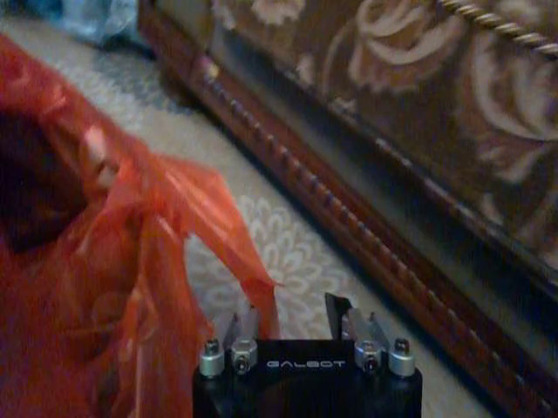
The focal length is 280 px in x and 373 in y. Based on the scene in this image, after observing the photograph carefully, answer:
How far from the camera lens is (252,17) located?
19.88 inches

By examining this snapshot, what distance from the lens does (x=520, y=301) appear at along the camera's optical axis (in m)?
0.45

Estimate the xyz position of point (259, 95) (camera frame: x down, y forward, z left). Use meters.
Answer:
(-0.203, 0.645, 0.052)

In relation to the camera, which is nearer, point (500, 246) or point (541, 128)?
point (541, 128)

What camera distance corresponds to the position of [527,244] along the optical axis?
1.146ft

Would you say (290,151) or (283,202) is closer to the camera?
(290,151)

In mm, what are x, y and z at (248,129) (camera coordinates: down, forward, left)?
(-149, 664, 80)

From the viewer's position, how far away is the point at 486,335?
0.49 m

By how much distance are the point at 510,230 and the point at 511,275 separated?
5.33 inches

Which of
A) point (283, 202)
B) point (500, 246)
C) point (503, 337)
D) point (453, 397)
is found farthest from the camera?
point (283, 202)

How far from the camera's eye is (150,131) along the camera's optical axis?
2.304 ft

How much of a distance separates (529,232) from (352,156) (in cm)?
28.6

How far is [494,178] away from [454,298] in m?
0.21

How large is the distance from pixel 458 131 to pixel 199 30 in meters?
0.59

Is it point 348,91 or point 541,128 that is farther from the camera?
point 348,91

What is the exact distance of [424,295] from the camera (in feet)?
1.72

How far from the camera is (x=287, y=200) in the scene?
2.434 feet

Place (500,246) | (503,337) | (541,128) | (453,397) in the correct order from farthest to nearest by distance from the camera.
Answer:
(453,397) → (503,337) → (500,246) → (541,128)

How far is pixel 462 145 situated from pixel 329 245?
0.38 meters

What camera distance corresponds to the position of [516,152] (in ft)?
1.13

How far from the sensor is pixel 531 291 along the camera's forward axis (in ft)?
1.45

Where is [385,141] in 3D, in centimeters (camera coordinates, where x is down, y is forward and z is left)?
(-8.2, 42.6, -15.6)

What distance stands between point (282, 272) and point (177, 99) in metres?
0.53
